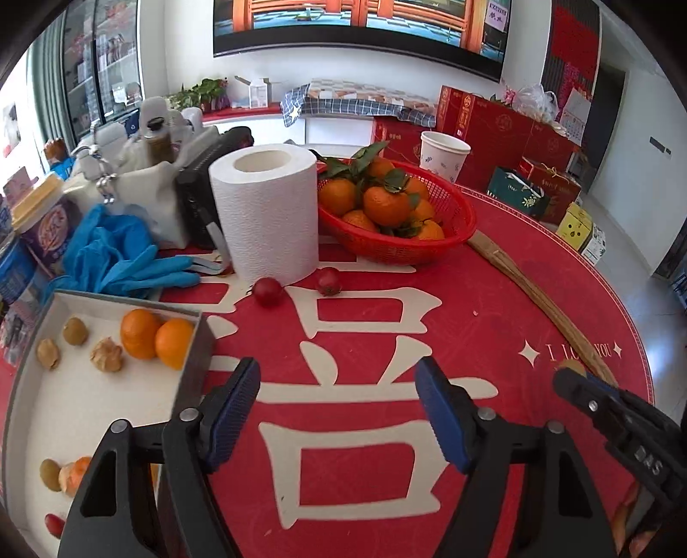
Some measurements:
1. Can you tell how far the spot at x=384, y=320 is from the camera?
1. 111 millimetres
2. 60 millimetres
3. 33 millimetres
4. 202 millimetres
4. 202 millimetres
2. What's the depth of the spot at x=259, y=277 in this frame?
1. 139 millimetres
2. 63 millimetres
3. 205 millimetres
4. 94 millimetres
3. 205 millimetres
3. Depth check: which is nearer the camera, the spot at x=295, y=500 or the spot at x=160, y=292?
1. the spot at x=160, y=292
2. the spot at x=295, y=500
2. the spot at x=295, y=500
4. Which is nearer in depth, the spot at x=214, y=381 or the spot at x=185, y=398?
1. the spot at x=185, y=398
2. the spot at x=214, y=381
1. the spot at x=185, y=398
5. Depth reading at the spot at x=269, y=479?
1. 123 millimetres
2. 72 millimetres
1. 123 millimetres
